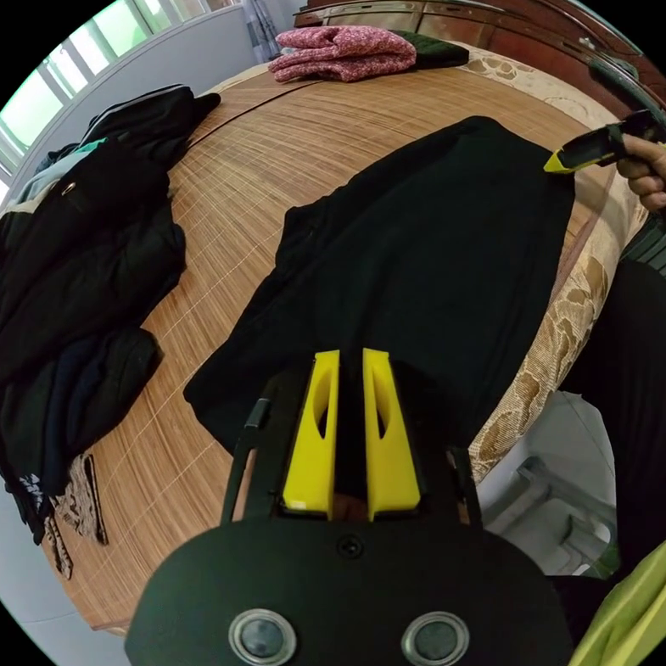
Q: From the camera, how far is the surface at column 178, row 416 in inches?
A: 8.3
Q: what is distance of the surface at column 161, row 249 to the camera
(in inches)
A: 10.3
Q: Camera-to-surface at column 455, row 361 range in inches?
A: 6.5
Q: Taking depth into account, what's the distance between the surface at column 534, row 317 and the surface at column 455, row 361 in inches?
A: 3.5
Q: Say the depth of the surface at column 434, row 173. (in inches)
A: 9.3
